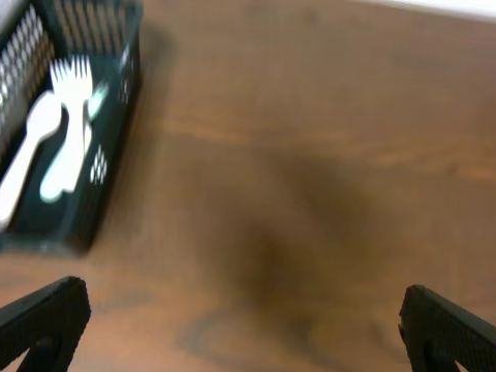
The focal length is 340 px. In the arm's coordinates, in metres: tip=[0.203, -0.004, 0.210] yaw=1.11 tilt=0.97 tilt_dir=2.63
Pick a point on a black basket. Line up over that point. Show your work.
Black basket: at (53, 29)
Spot straight below the gripper: (222, 359)
Offset right in the picture ≈ -0.217 m
Offset up in the picture ≈ 0.340 m
Picture right, in the arm's axes = (cos(yaw), sin(yaw)) = (cos(1.11), sin(1.11)) = (0.445, 0.896)
Picture up, in the arm's axes = (-sin(yaw), cos(yaw)) = (-0.896, 0.445)
Move = offset right × picture right + offset up × picture up = -0.217 × (0.445, 0.896) + 0.340 × (-0.896, 0.445) = (-0.401, -0.043) m
Target = tip + move = (0.203, -0.004) + (-0.401, -0.043) = (-0.198, -0.047) m
Distance to move = √((-0.401)² + (-0.043)²) = 0.403 m
Already lined up (within 0.02 m)? 0.403 ≥ 0.02, so no
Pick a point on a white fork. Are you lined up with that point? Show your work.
White fork: at (71, 76)
Spot straight below the gripper: (222, 359)
Offset right in the picture ≈ -0.193 m
Offset up in the picture ≈ 0.295 m
Picture right, in the arm's axes = (cos(yaw), sin(yaw)) = (cos(1.11), sin(1.11)) = (0.445, 0.896)
Picture up, in the arm's axes = (-sin(yaw), cos(yaw)) = (-0.896, 0.445)
Move = offset right × picture right + offset up × picture up = -0.193 × (0.445, 0.896) + 0.295 × (-0.896, 0.445) = (-0.350, -0.042) m
Target = tip + move = (0.203, -0.004) + (-0.350, -0.042) = (-0.147, -0.046) m
Distance to move = √((-0.350)² + (-0.042)²) = 0.353 m
Lined up (within 0.02 m)? 0.353 ≥ 0.02, so no
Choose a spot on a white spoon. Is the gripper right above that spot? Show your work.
White spoon: at (43, 120)
Spot straight below the gripper: (222, 359)
Offset right in the picture ≈ -0.209 m
Offset up in the picture ≈ 0.232 m
Picture right, in the arm's axes = (cos(yaw), sin(yaw)) = (cos(1.11), sin(1.11)) = (0.445, 0.896)
Picture up, in the arm's axes = (-sin(yaw), cos(yaw)) = (-0.896, 0.445)
Move = offset right × picture right + offset up × picture up = -0.209 × (0.445, 0.896) + 0.232 × (-0.896, 0.445) = (-0.301, -0.084) m
Target = tip + move = (0.203, -0.004) + (-0.301, -0.084) = (-0.098, -0.088) m
Distance to move = √((-0.301)² + (-0.084)²) = 0.313 m
Lined up (within 0.02 m)? 0.313 ≥ 0.02, so no
